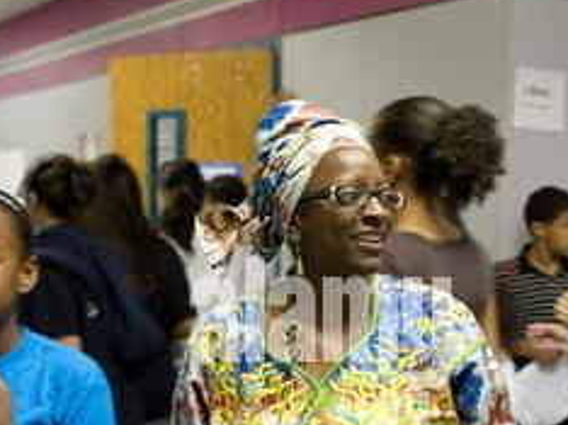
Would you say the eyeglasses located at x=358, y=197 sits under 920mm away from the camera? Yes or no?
no
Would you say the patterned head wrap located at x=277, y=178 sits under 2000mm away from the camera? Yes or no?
yes
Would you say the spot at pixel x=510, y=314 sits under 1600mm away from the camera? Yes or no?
no
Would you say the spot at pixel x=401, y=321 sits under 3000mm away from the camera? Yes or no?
yes
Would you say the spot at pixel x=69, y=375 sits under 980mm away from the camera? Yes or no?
no
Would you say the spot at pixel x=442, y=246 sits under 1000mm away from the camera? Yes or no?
no
